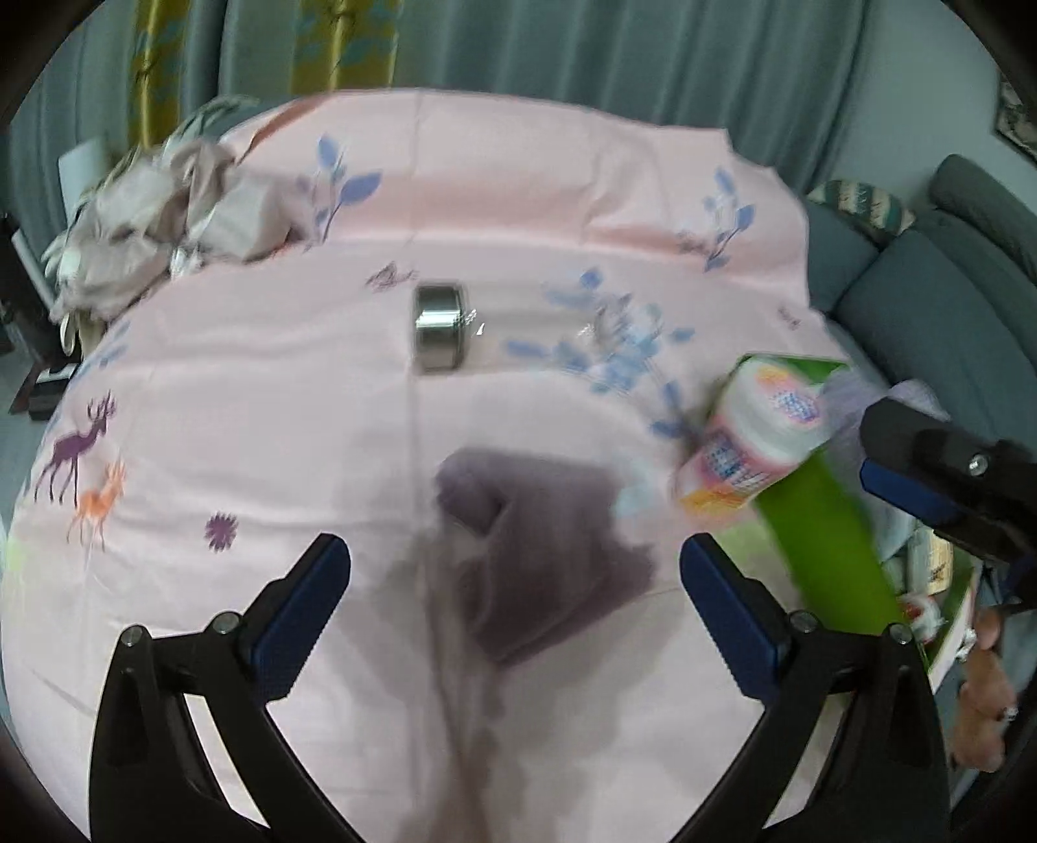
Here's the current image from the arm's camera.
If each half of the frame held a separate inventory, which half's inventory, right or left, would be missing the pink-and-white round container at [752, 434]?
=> Left
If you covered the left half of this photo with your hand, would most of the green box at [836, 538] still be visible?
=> Yes
